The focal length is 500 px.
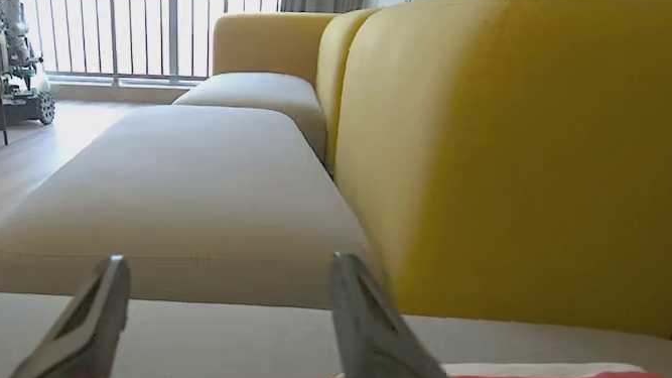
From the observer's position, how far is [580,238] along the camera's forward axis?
1.961 ft

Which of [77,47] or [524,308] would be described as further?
[77,47]

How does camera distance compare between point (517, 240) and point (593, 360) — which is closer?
point (593, 360)

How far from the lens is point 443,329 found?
0.47 meters

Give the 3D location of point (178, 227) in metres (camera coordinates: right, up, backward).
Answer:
(-0.209, -0.053, -0.647)

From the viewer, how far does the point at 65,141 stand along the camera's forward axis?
2.36 metres

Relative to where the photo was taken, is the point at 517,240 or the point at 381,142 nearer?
the point at 517,240

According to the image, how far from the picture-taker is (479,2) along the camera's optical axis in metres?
0.61

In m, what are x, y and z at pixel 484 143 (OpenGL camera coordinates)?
(0.155, 0.049, -0.588)

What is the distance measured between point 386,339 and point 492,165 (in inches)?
20.97

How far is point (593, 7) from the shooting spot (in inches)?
21.71

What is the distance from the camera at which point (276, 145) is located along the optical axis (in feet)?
3.58

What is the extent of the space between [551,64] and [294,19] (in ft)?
7.23

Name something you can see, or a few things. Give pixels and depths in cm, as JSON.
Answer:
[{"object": "balcony railing", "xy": [151, 15], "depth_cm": 351.1}]

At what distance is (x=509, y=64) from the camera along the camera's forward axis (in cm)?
56.7

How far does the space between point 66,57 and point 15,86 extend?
1.04 metres

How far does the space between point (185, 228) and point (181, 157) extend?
0.34 m

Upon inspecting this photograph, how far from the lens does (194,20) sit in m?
3.56
